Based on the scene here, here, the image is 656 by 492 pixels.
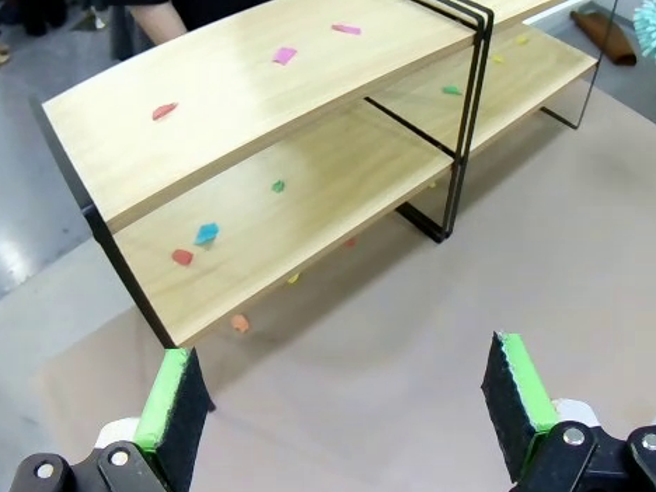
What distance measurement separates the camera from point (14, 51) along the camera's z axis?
278.4 cm

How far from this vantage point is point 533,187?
0.798 m

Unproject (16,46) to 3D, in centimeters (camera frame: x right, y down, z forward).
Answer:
(-213.1, -132.3, 281.2)

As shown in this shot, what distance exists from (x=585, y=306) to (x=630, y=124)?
493 millimetres

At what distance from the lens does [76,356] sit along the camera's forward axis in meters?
0.641

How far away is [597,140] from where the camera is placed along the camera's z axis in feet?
2.856

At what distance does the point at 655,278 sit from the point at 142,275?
722 millimetres

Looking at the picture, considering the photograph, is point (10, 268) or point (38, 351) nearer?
point (38, 351)

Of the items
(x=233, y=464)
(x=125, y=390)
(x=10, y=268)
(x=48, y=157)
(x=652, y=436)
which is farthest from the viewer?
(x=48, y=157)

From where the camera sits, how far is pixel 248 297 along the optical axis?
1.645 ft

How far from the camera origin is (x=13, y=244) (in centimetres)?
178.4

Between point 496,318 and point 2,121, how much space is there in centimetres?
270.0

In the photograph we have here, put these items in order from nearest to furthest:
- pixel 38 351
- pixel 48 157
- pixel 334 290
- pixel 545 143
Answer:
1. pixel 334 290
2. pixel 545 143
3. pixel 38 351
4. pixel 48 157

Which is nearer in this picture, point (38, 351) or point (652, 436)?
point (652, 436)

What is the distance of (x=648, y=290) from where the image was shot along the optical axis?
66.1 centimetres

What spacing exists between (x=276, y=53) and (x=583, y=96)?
2.618 feet

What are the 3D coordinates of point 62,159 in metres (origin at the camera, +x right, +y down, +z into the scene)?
(-0.209, -0.066, 0.358)

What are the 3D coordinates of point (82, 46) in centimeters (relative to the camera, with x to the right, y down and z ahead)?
(-151.7, -120.1, 269.9)

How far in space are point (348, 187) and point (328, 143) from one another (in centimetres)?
8.3

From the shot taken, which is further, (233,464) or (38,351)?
(38,351)

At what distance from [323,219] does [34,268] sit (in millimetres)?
1591

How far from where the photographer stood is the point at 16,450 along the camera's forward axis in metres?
1.266

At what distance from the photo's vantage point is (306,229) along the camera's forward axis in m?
0.552
